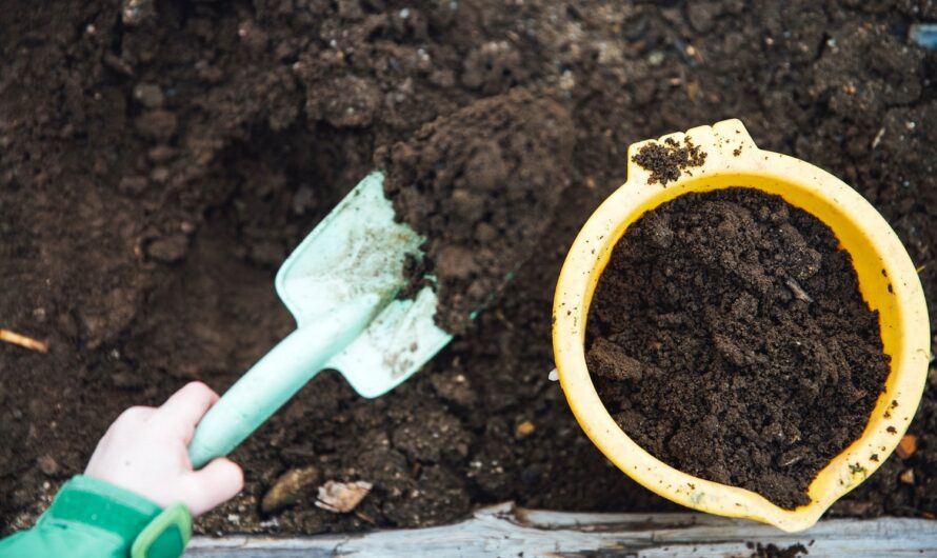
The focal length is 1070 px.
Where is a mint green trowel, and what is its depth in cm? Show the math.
Location: (336, 318)
Edge pixels: (197, 467), (410, 227)
Span in pixels = √((410 - 197)² + (467 - 227)²) = 321 px
Physical span ≈ 14.9 cm
Distance = focal length · physical span / span in pixels = 1070 · 14.9 / 321 = 49.7 cm
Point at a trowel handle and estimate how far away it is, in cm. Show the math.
Location: (275, 381)
Edge pixels: (188, 455), (372, 305)
Span in pixels = √((372 - 188)² + (455 - 305)²) = 237 px
Physical span ≈ 10.2 cm
Distance = focal length · physical span / span in pixels = 1070 · 10.2 / 237 = 46.1 cm
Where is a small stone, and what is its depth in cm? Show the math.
Location: (290, 489)
Edge pixels: (260, 509), (318, 470)
Span in pixels = √((318 - 260)² + (509 - 470)²) = 70 px
Physical span ≈ 3.2 cm
Distance = focal length · physical span / span in pixels = 1070 · 3.2 / 70 = 48.9 cm
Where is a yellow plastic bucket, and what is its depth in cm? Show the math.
Location: (875, 287)
Edge pixels: (610, 196), (894, 445)
Span in pixels = √((894 - 610)² + (445 - 196)²) = 378 px
Physical span ≈ 15.1 cm
Distance = focal length · physical span / span in pixels = 1070 · 15.1 / 378 = 42.7 cm
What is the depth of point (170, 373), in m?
0.516
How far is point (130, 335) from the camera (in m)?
0.512
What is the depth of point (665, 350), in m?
0.442
